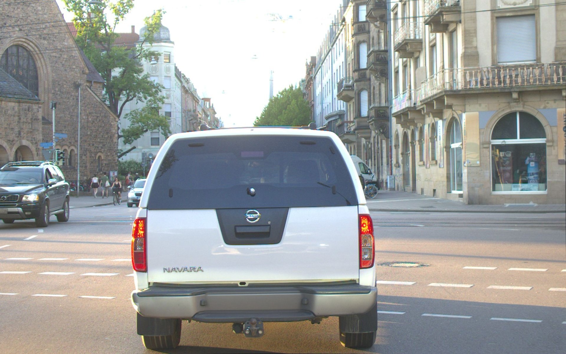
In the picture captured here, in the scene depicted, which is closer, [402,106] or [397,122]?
[402,106]

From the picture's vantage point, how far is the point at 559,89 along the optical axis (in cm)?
4021

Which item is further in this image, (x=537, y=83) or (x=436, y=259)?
(x=537, y=83)

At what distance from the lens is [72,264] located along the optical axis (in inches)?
612

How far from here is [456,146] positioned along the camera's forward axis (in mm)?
46213

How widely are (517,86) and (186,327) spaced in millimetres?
33941

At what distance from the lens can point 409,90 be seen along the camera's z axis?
60918 mm

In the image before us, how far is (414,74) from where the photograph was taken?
59.6 m

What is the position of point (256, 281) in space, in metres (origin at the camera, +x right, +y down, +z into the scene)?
(-0.17, 0.73, 6.90)

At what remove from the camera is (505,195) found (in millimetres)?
41100

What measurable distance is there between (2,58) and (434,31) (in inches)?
1549

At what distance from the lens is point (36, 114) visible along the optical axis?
69.9 m

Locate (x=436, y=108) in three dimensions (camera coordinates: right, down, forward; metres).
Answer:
(7.20, -3.00, 46.84)

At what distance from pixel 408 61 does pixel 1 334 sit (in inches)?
2100

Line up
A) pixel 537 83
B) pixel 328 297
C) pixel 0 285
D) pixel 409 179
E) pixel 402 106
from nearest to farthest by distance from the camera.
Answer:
pixel 328 297, pixel 0 285, pixel 537 83, pixel 402 106, pixel 409 179

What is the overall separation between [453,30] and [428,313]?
121ft

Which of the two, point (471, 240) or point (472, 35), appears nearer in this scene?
point (471, 240)

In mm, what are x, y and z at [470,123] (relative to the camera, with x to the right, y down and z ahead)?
(7984, -2089, 42605)

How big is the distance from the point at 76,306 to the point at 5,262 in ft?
19.4

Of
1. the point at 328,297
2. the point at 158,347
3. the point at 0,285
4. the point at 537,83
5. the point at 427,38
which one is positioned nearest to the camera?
the point at 328,297

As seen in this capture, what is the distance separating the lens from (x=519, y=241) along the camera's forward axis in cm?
1834

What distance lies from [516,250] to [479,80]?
84.3 feet

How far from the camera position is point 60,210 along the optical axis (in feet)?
92.0
